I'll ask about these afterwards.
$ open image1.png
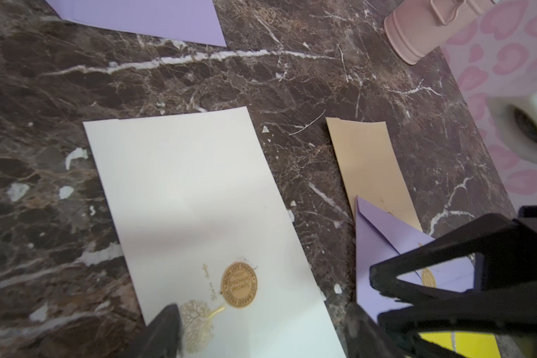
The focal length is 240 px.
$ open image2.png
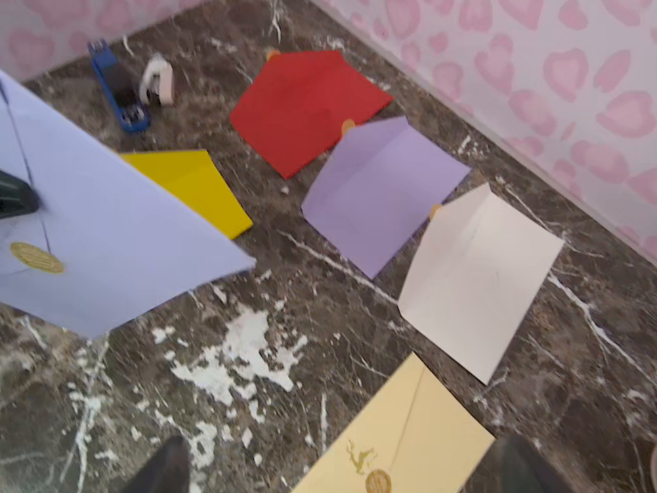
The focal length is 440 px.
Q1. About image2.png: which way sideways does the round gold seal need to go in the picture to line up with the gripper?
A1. left

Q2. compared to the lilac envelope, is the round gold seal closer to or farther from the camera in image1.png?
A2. closer

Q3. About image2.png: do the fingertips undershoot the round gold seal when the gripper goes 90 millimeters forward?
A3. Yes.

